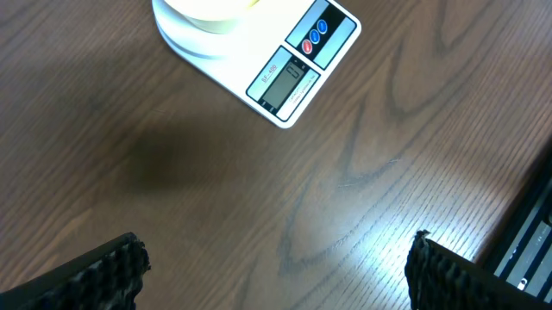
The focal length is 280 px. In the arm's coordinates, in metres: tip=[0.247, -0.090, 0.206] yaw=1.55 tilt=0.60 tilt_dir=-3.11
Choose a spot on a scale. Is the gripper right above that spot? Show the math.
Scale: pixel (271, 60)
Where the gripper would land: (283, 212)
Error right in the image ≈ -0.015 m
Error up in the image ≈ 0.164 m
Image right, in the arm's axes = (cos(yaw), sin(yaw)) = (cos(1.55), sin(1.55)) = (0.021, 1.000)
Image up, in the arm's axes = (-sin(yaw), cos(yaw)) = (-1.000, 0.021)
Move = error right · image right + error up · image up = -0.015 · (0.021, 1.000) + 0.164 · (-1.000, 0.021) = (-0.164, -0.012) m
Target = tip + move = (0.247, -0.090) + (-0.164, -0.012) = (0.083, -0.102) m
Length of the move = √((-0.164)² + (-0.012)²) = 0.164 m
Lined up (within 0.02 m)? 0.164 ≥ 0.02, so no
